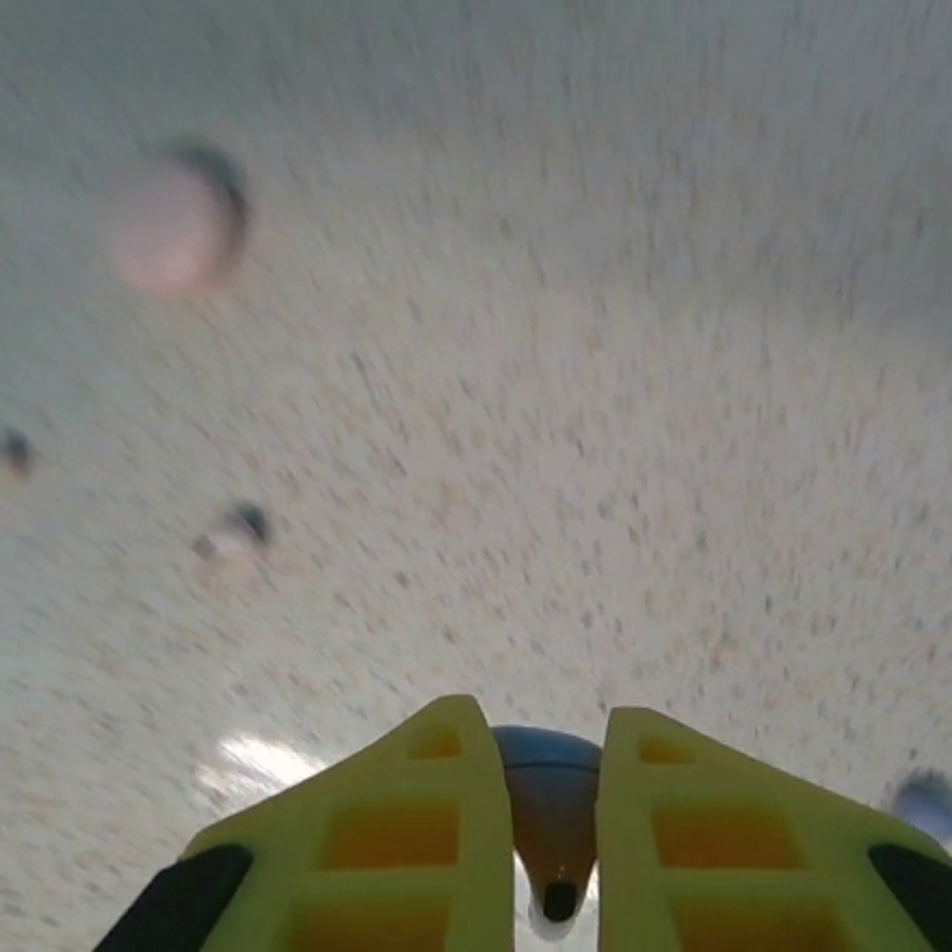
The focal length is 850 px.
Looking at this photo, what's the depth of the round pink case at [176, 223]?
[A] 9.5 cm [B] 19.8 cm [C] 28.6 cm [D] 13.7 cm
C

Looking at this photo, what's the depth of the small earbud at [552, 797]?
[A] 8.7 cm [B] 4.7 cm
A

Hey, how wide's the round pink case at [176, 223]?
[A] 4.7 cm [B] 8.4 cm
A

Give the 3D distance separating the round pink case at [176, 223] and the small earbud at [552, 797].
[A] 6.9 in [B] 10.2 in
B

